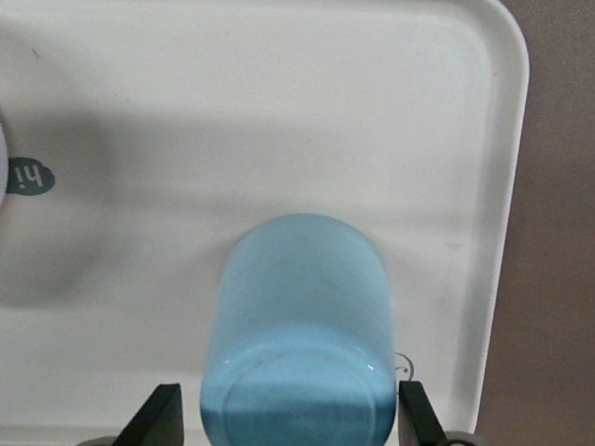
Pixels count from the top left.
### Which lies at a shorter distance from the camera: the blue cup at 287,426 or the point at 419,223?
blue cup at 287,426

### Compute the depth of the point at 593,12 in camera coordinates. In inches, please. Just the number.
6.9

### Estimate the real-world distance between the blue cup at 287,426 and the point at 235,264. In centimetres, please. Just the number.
7.2

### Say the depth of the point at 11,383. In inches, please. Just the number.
8.8

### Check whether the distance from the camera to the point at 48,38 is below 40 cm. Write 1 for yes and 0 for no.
1

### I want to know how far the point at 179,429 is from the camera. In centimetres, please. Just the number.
15.6

